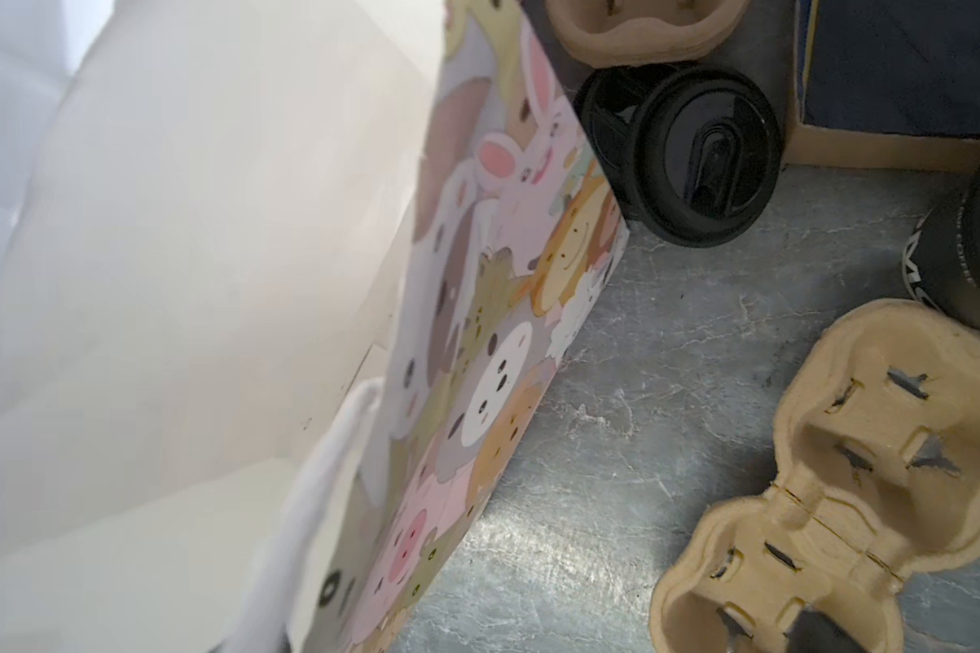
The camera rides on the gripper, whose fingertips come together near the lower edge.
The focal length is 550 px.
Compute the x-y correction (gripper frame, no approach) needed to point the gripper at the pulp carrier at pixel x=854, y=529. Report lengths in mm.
153 mm right, then 106 mm down.
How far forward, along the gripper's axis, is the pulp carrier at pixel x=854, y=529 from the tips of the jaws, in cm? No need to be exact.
Around 13 cm.
